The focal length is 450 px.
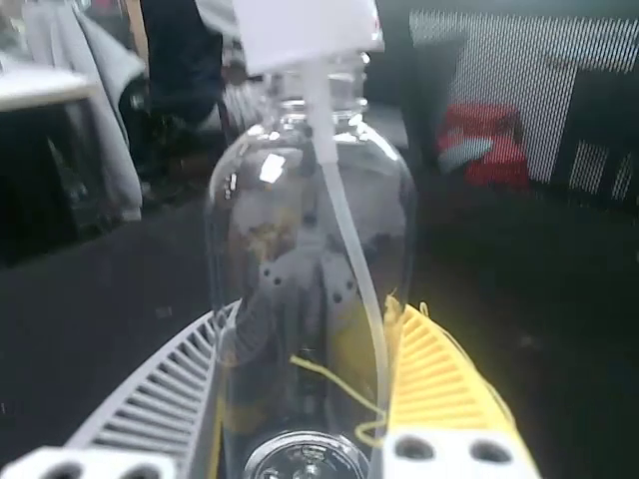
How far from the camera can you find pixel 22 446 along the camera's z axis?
239 mm

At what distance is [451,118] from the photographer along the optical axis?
0.50 meters

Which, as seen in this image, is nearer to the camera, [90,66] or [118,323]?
[118,323]

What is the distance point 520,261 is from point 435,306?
0.332 ft

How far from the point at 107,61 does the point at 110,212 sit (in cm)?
61.6

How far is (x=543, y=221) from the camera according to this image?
435mm

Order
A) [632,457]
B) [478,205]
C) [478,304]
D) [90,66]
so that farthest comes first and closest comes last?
[90,66], [478,205], [478,304], [632,457]

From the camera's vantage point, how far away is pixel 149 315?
335mm

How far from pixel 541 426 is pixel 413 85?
0.39m

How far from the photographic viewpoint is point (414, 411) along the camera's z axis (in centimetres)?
8.7

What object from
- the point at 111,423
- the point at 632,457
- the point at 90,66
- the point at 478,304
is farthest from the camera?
the point at 90,66

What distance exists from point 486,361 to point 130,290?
268 millimetres

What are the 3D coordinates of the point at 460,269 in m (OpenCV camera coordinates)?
(0.124, 0.029, 0.369)

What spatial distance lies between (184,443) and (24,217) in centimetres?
156.8

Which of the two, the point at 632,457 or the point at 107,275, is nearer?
the point at 632,457

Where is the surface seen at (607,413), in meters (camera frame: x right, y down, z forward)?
(0.158, 0.095, 0.239)

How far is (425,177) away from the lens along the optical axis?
55.2 centimetres

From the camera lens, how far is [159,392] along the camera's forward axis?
0.294 feet

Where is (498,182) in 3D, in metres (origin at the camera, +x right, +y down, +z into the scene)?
(0.206, -0.056, 0.492)

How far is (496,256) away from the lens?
1.261ft

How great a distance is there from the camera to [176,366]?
96 mm

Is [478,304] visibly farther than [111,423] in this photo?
Yes

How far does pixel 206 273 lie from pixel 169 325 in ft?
0.22
